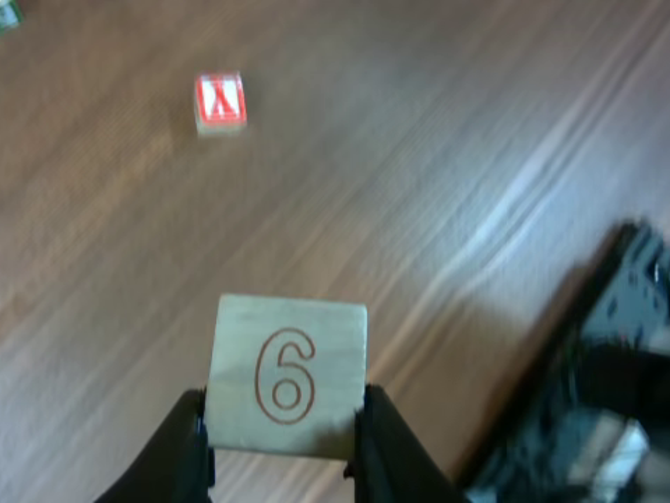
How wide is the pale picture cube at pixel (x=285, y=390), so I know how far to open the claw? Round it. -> It measures about 3 centimetres.
